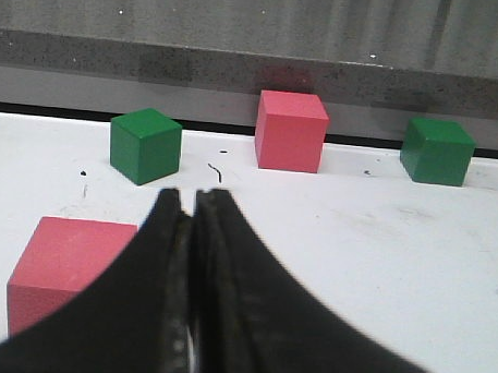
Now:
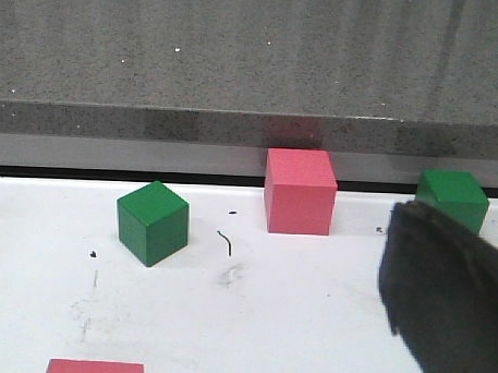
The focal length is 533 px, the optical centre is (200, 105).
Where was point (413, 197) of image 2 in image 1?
[400, 151]
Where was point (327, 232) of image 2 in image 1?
[316, 170]
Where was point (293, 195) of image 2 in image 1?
[285, 126]
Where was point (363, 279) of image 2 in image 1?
[352, 207]
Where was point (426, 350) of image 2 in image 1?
on the gripper
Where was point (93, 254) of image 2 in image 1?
[83, 173]
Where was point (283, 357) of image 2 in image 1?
hidden
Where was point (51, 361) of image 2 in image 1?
[43, 219]
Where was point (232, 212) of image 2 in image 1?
[223, 151]
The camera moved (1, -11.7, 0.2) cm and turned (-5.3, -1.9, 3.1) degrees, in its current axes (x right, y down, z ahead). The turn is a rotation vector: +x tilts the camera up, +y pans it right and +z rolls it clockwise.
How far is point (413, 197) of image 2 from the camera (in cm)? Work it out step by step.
In image 1: (400, 151)
Lens distortion: small
With the camera's turn undone = (400, 151) rotated by (5.3, 1.9, -3.1) degrees = (421, 90)
Disparity in y = 90 - 197 = -107 px
Pixels from centre = 90 - 105 = -15 px
Depth = (focal length * move down - pixels from centre * move ahead) / disparity = (533 * (-11.7) - (-15) * 0.2) / (-107) = (-6236.1 - (-3)) / (-107) = -6233.1 / (-107) = 58.3 cm
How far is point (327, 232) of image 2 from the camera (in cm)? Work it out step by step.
In image 1: (316, 170)
Lens distortion: small
With the camera's turn undone = (316, 170) rotated by (5.3, 1.9, -3.1) degrees = (336, 114)
Disparity in y = 114 - 232 = -118 px
Pixels from centre = 114 - 105 = 9 px
Depth = (focal length * move down - pixels from centre * move ahead) / disparity = (533 * (-11.7) - 9 * 0.2) / (-118) = (-6236.1 - 1.8) / (-118) = -6237.9 / (-118) = 52.9 cm
